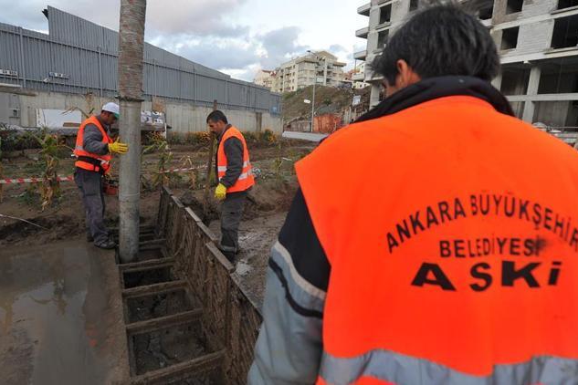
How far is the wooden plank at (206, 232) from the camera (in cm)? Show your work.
Opposite edges: (197, 221), (217, 240)
True size ≈ 27.9 cm
Size in pixels = √((217 - 197)² + (240 - 221)²) = 28 px
Focal length ≈ 350 px
Distance from the camera = focal length × true size / size in pixels = 350 × 27.9 / 28 = 348.8 cm
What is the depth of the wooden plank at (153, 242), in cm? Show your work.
Opposite edges: (139, 244), (164, 242)
True size ≈ 37.3 cm
Size in pixels = √((164 - 139)² + (244 - 242)²) = 25 px
Distance from the camera = focal length × true size / size in pixels = 350 × 37.3 / 25 = 522.2 cm
